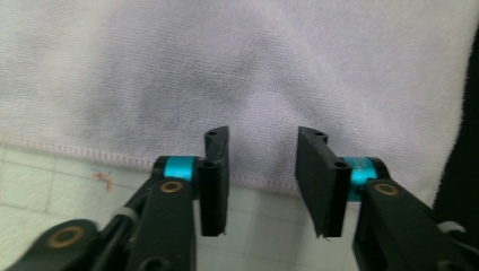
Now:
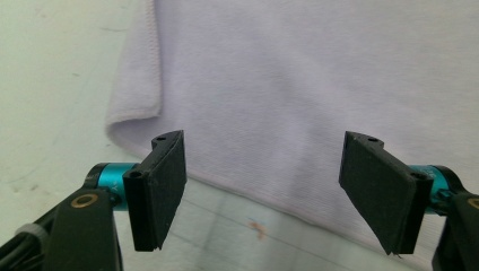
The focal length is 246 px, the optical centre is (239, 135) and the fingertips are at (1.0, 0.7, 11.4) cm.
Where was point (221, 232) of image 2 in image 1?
[62, 190]
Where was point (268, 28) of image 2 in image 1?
out of view
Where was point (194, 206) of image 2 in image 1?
[21, 166]
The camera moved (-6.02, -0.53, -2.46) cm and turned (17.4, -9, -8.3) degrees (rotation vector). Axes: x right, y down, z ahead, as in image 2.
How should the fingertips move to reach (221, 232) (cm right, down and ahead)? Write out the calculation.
In image 1: (62, 190)
Lens distortion: small
Without the rotation = (62, 190) rotated by (-17.4, 9, 8.3) degrees = (90, 241)
Parallax in x = 90 - 221 = -131 px
Pixels from centre = 90 - 239 = -149 px
Depth = (focal length * move right - pixels from centre * move ahead) / parallax = (246 * (-6.02) - (-149) * (-2.46)) / (-131) = (-1480.92 - 366.54) / (-131) = -1847.46 / (-131) = 14.1 cm
Right of the camera = (x - centre x) * depth / focal length = (221 - 239) * 14.1 / 246 = -1.0 cm
Down from the camera = (y - centre y) * depth / focal length = (232 - 135) * 14.1 / 246 = 5.6 cm
From the fingertips = (right, down, depth) - fingertips = (-1.0, 5.6, 14.1) - (1.0, 0.7, 11.4) = (-2.0, 4.9, 2.7) cm
Between the fingers? no
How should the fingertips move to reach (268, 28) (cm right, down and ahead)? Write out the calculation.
In image 1: out of view, so can't triangulate
Depth by eye ~ 16.8 cm
Right of the camera = (x - centre x) * depth / focal length = (268 - 239) * 16.8 / 246 = 2.0 cm
Down from the camera = (y - centre y) * depth / focal length = (28 - 135) * 16.8 / 246 = -7.3 cm
From the fingertips = (right, down, depth) - fingertips = (2.0, -7.3, 16.8) - (1.0, 0.7, 11.4) = (1.0, -8.0, 5.4) cm
Between the fingers? no
